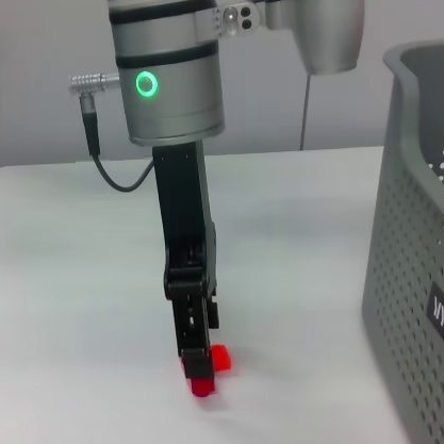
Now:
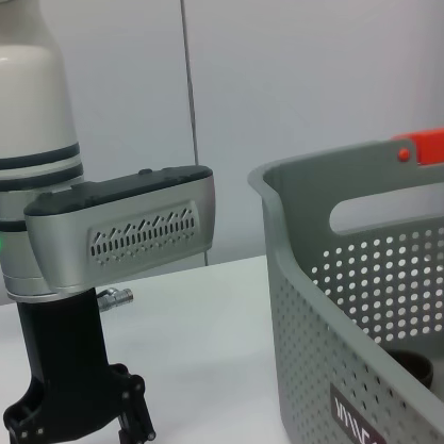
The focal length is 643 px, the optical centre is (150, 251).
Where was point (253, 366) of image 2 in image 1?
[338, 257]
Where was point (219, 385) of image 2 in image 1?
[300, 271]
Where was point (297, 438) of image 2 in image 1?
[377, 331]
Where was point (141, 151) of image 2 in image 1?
hidden
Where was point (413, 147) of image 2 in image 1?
out of view
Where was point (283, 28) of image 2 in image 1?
out of view
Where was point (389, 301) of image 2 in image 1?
out of view
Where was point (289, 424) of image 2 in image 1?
[369, 317]
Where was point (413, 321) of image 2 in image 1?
out of view
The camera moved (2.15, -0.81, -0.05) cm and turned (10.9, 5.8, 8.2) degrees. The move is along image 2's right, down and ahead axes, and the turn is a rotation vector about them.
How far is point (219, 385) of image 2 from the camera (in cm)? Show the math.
In image 1: (300, 271)
Lens distortion: small
With the camera's turn undone = (300, 271) rotated by (-10.9, -5.8, -8.2) degrees = (245, 377)
Parallax in x = 245 − 219 = 26 px
Pixels from centre = 245 − 150 = 95 px
Depth = (focal length × move right − pixels from centre × move ahead) / parallax = (643 × 2.15 − 95 × (-0.05)) / 26 = (1382.45 − (-4.75)) / 26 = 1387.2 / 26 = 53.4 cm
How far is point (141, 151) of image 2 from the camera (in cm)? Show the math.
In image 1: hidden, so can't triangulate
Estimated depth ≈ 74.4 cm
